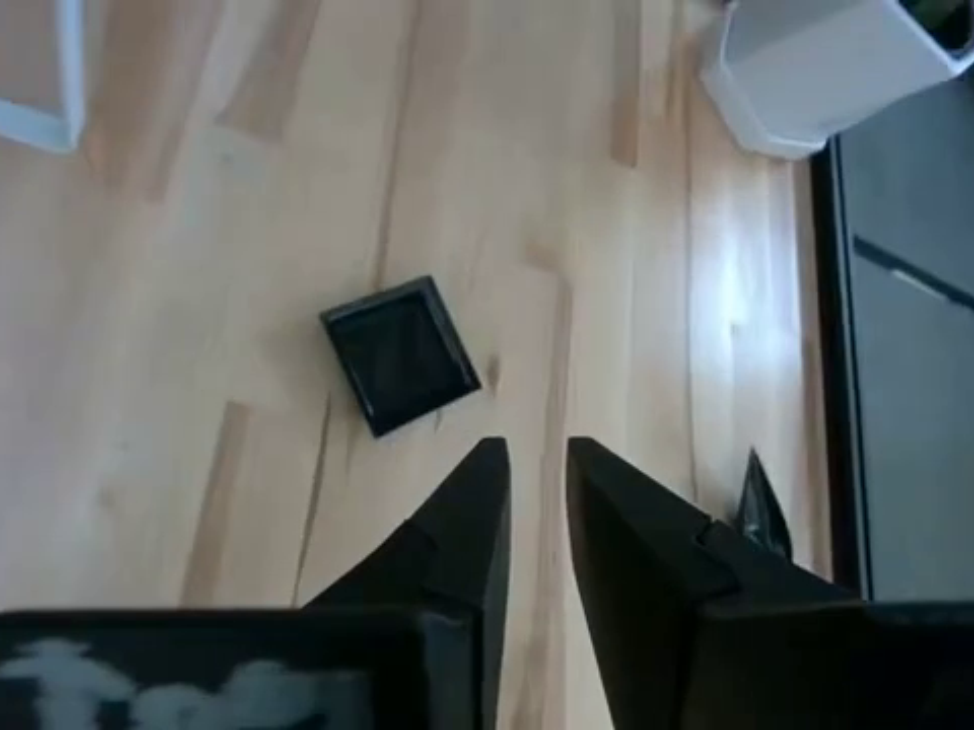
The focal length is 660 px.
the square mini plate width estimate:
57 millimetres
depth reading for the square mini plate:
317 millimetres
